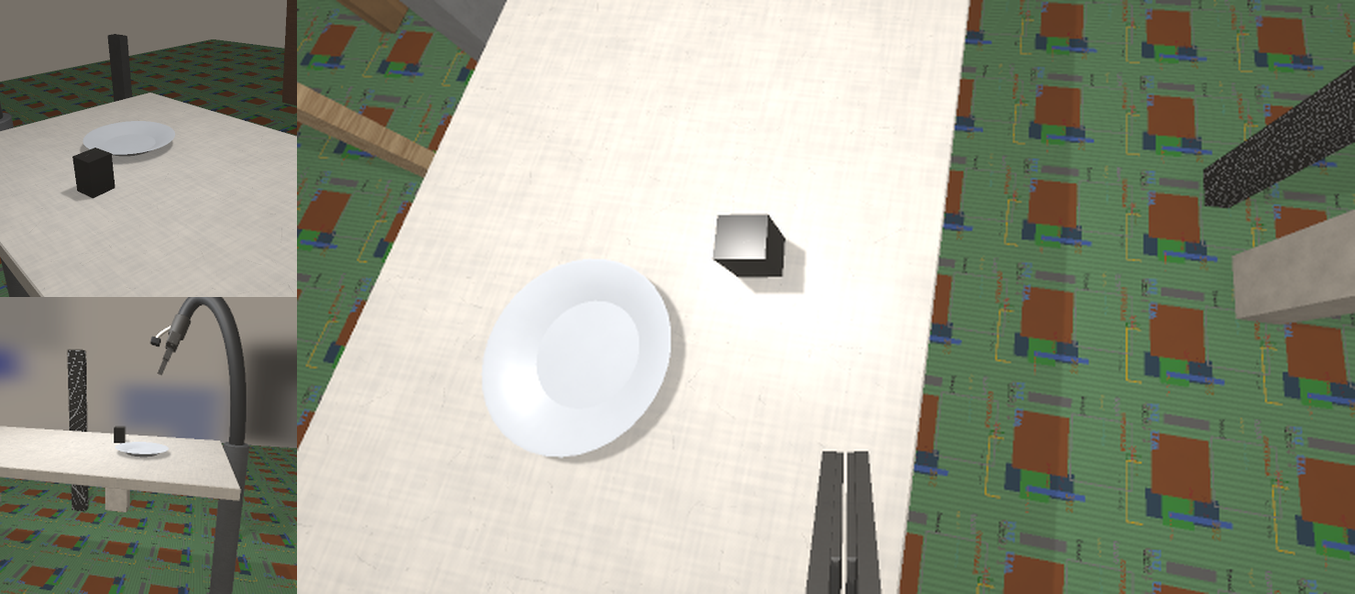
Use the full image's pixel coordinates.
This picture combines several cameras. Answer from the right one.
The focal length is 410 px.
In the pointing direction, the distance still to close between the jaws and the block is 24.7 centimetres.
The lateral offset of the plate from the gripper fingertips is 25.1 centimetres to the left.
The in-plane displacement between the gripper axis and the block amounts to 8.1 centimetres to the left and 5.2 centimetres up.
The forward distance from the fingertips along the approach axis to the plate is 28.3 centimetres.
